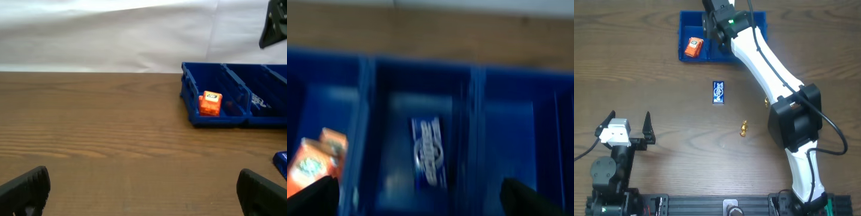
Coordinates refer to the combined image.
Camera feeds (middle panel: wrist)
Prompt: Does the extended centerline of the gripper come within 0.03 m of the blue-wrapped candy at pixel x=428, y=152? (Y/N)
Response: N

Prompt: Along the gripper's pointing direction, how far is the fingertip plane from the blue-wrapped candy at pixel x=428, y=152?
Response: roughly 0.105 m

